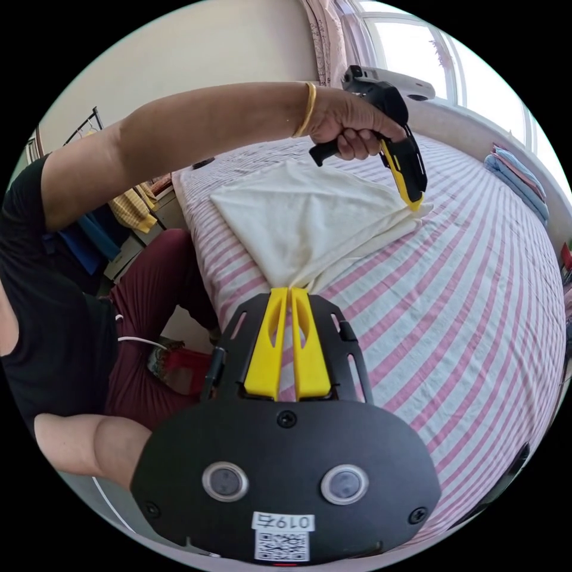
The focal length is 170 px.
Query: Taking depth into account, what's the distance between the surface at x=427, y=358 and the surface at x=407, y=302? Answer in centimeters. Tell me briefly.
Result: Just about 8.4 centimeters.
Query: Taking depth into account, what's the distance between the surface at x=350, y=179 and the surface at x=395, y=265? Answer in centimeters. Tell me briefly.
Result: Just about 29.8 centimeters.
Query: Taking depth into account, what's the distance between the surface at x=320, y=251 and the surface at x=413, y=314? Answer in centimeters. Tell me briefly.
Result: Just about 17.4 centimeters.
Query: Depth estimate for the surface at x=395, y=265, please. Answer in centimeters. Tell me briefly.
Result: The camera is 24.3 centimeters from the surface at x=395, y=265.
Query: How far away does the surface at x=320, y=251 sit from the point where this was shot? Answer in centimeters. Tell me briefly.
Result: Close to 27.2 centimeters.
Query: From the viewpoint of this shot, is the surface at x=334, y=233 under 20 centimeters away?
Result: nope
Query: camera to the surface at x=407, y=302 distance pls
Answer in centimeters. Tell me briefly.
Result: Looks like 20.7 centimeters.
Query: What's the distance to the surface at x=413, y=314 from the camera position? Answer in centimeters. Tell me briefly.
Result: 19.7 centimeters.
